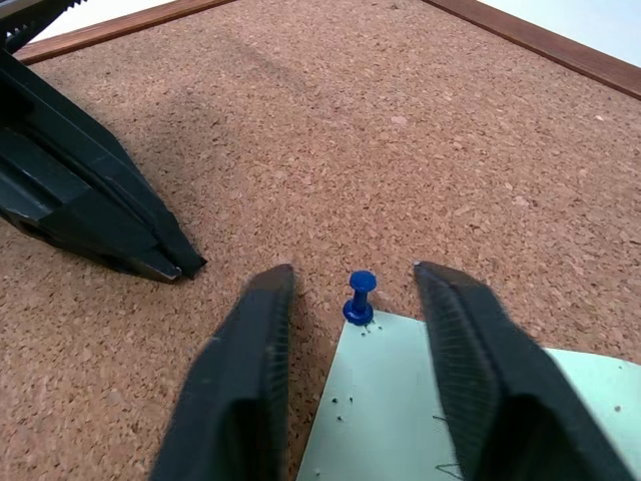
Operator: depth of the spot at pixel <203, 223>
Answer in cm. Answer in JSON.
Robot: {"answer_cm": 12.1}
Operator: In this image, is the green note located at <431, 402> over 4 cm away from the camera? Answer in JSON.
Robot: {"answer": true}
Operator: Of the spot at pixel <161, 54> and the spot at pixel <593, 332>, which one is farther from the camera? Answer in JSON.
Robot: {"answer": "spot at pixel <161, 54>"}
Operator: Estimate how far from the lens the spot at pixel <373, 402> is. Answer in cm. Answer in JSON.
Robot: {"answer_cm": 8.7}
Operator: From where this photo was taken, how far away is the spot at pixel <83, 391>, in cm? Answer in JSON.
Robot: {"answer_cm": 9.1}
